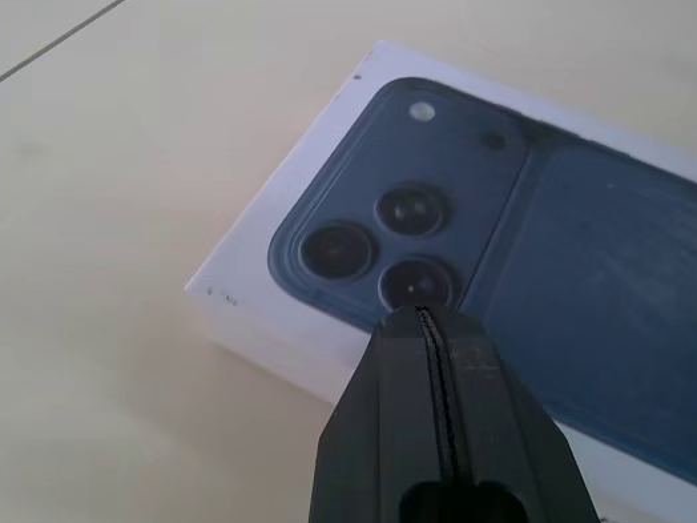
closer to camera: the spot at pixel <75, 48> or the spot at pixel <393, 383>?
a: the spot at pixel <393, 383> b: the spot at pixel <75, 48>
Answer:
a: the spot at pixel <393, 383>
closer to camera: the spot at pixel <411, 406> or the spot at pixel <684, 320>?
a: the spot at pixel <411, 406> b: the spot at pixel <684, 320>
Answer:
a: the spot at pixel <411, 406>
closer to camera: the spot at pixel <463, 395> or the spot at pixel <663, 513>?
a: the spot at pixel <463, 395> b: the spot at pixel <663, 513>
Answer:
a: the spot at pixel <463, 395>
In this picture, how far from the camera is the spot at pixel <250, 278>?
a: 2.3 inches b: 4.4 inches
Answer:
b: 4.4 inches
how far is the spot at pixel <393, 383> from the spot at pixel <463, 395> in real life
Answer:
0.4 inches.
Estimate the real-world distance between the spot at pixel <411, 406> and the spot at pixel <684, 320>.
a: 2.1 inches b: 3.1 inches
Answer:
b: 3.1 inches
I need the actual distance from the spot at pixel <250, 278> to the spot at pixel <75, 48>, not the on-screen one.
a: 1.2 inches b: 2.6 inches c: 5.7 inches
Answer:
c: 5.7 inches
